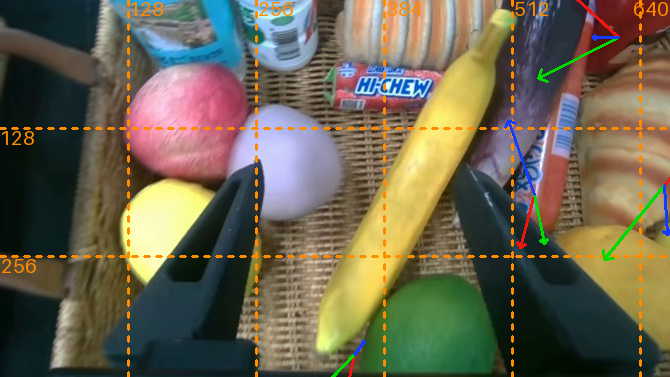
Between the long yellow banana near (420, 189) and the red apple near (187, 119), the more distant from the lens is the long yellow banana.
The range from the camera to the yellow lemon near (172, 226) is 17 centimeters.
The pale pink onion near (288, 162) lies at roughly 18 centimeters from the camera.
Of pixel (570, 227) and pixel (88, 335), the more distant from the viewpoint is pixel (570, 227).
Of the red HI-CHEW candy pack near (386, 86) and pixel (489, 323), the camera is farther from the red HI-CHEW candy pack near (386, 86).
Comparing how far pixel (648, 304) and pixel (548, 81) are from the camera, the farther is pixel (548, 81).
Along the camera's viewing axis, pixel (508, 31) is 18 centimeters out.
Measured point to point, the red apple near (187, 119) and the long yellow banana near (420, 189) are 13 centimeters apart.
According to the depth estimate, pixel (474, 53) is 19 centimeters from the camera.
